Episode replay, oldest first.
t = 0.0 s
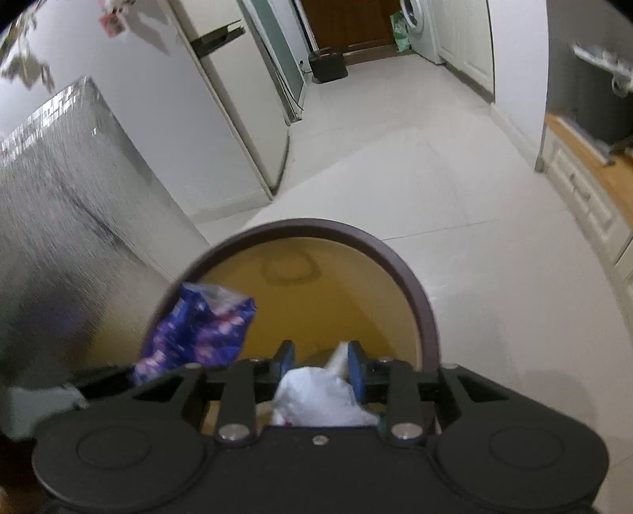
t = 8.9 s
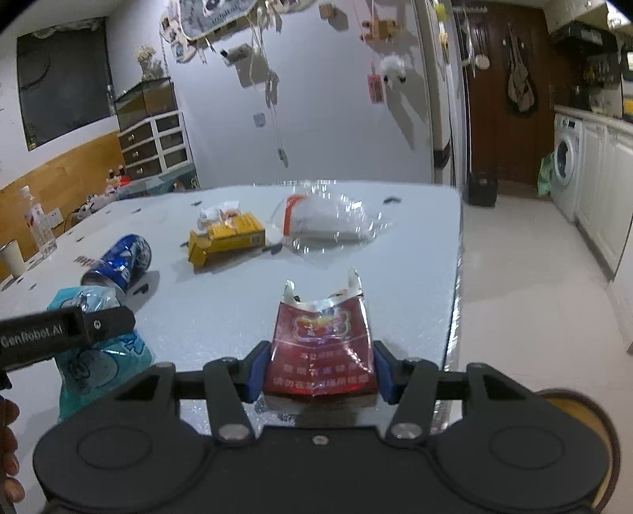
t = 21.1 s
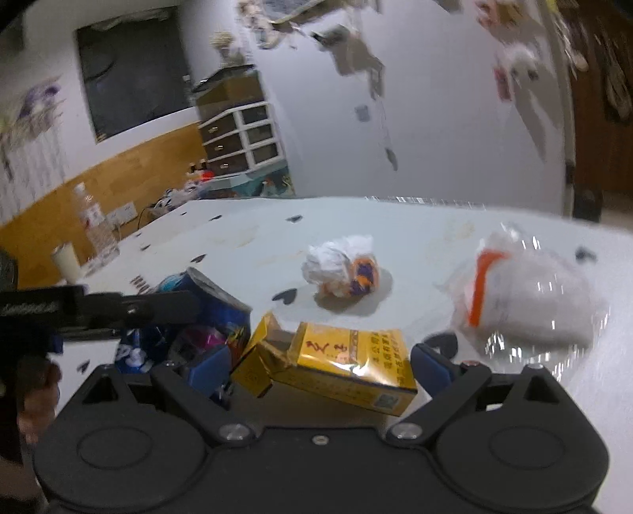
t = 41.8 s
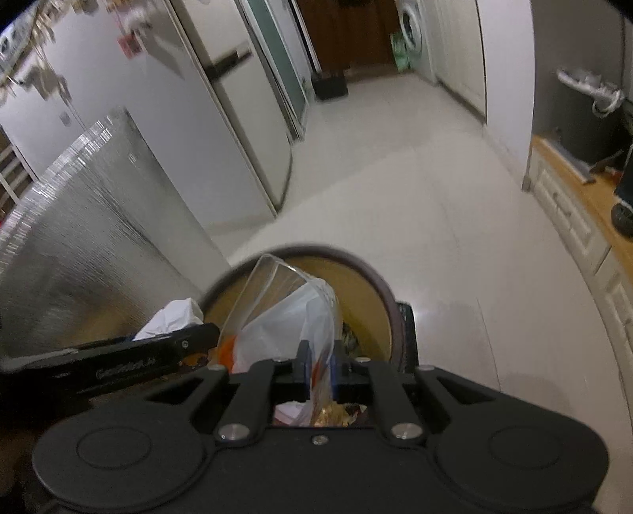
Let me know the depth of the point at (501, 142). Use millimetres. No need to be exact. roughly 1059 mm
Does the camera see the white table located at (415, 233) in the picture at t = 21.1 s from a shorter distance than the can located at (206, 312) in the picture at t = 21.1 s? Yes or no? no
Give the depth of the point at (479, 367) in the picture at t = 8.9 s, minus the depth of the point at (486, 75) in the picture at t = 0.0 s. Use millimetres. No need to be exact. -939 mm
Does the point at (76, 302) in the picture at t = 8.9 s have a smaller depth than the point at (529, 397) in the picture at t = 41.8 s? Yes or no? yes
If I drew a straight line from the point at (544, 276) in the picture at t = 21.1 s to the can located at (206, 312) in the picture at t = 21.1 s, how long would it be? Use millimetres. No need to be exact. roughly 218 mm
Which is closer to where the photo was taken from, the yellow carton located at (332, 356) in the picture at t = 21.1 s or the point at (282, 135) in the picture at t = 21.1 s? the yellow carton located at (332, 356) in the picture at t = 21.1 s
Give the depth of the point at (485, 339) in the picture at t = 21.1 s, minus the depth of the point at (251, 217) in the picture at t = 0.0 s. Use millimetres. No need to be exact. -977 mm
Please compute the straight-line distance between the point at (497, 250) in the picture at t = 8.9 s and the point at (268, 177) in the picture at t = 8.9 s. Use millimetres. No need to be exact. roughly 1384 mm
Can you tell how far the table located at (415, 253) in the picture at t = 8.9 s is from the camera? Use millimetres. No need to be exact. roughly 292 mm
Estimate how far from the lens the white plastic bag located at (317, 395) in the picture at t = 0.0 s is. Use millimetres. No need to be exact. roughly 96 mm
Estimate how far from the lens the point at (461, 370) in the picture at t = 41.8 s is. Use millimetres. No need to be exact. roughly 670 mm
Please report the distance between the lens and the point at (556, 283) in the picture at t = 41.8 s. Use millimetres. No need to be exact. roughly 702 mm
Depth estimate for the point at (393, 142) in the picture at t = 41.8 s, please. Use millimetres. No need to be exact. roughly 1392 mm
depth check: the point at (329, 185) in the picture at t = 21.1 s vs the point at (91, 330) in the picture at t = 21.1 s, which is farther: the point at (329, 185) in the picture at t = 21.1 s
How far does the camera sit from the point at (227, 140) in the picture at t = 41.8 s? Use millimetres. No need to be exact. roughly 950 mm
